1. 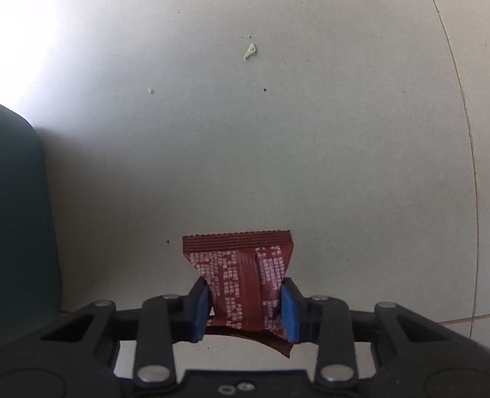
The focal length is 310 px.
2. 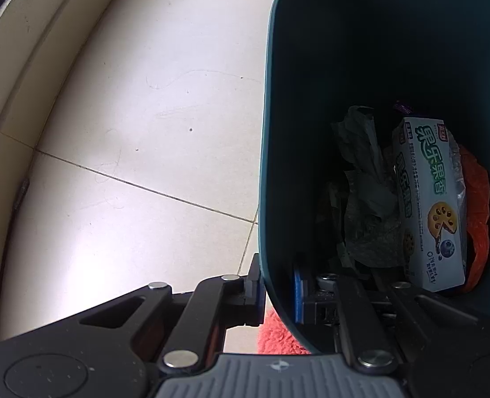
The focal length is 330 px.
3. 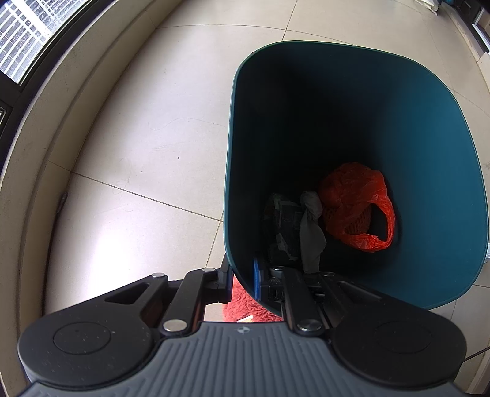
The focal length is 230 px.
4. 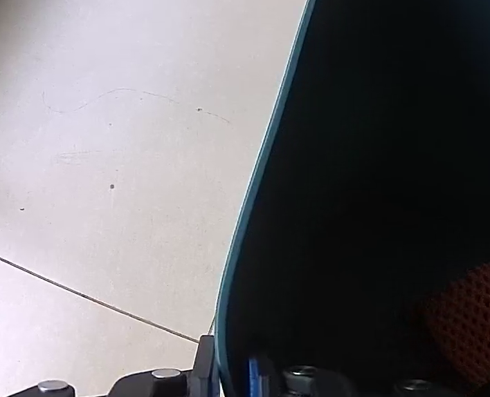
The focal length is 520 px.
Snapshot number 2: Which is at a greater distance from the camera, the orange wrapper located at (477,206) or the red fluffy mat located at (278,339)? the red fluffy mat
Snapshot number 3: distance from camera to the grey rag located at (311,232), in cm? ~34.4 centimetres
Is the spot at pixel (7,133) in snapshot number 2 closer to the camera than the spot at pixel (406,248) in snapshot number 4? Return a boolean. false
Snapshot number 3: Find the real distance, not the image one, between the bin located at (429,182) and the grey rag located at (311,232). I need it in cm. ~19.6 centimetres
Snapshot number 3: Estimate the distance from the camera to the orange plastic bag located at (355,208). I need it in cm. ~31.3 centimetres
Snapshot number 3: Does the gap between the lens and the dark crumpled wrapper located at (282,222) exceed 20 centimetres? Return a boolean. true
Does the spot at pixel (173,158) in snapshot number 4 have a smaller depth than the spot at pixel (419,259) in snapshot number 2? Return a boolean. false
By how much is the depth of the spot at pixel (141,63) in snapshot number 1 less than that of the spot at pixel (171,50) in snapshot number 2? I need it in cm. 30.8 centimetres
